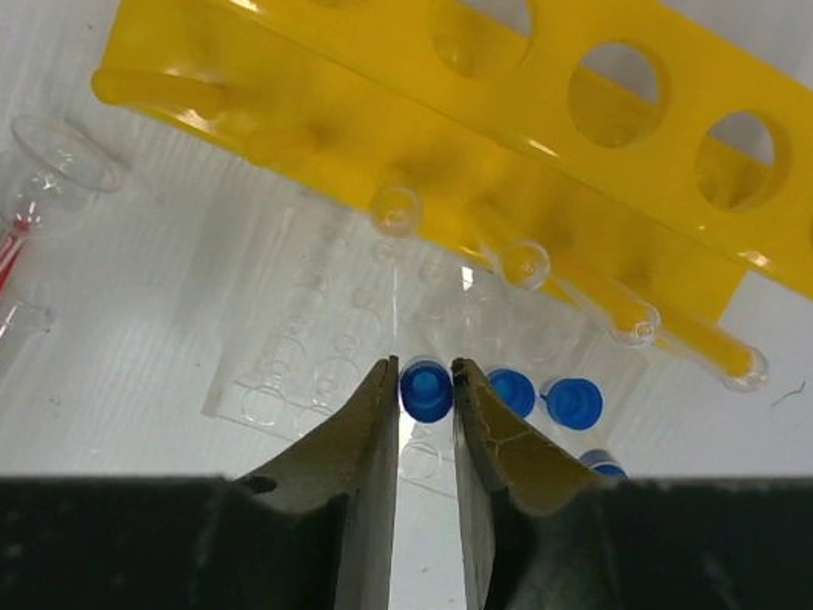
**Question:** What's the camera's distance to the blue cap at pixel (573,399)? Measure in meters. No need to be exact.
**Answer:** 0.15 meters

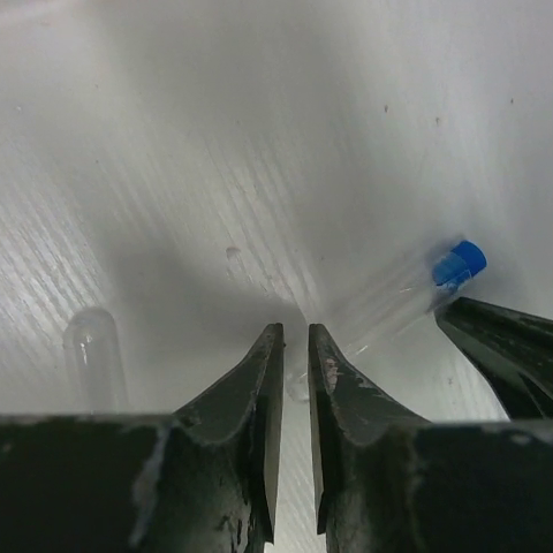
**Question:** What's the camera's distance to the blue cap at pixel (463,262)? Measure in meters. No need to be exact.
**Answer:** 0.16 meters

